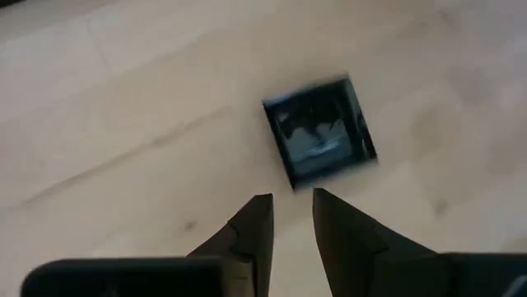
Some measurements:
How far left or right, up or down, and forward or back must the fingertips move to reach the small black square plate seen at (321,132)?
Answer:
0.027 meters right, 0.006 meters up, 0.076 meters forward
